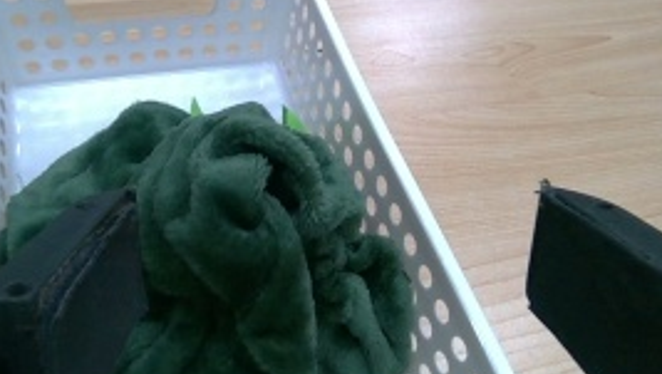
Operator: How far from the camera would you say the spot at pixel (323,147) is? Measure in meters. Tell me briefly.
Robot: Seen from the camera, the spot at pixel (323,147) lies at a depth of 0.201 m.
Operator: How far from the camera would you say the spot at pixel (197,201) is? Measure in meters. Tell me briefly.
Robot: Seen from the camera, the spot at pixel (197,201) lies at a depth of 0.155 m.
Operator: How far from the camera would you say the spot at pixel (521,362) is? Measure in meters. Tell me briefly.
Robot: Seen from the camera, the spot at pixel (521,362) lies at a depth of 0.263 m.
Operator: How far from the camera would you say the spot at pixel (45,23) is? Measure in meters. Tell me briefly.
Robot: Seen from the camera, the spot at pixel (45,23) lies at a depth of 0.265 m.
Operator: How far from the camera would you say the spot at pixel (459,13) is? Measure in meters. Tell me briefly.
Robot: Seen from the camera, the spot at pixel (459,13) lies at a depth of 0.414 m.
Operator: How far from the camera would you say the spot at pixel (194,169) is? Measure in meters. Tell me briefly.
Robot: Seen from the camera, the spot at pixel (194,169) lies at a depth of 0.159 m.
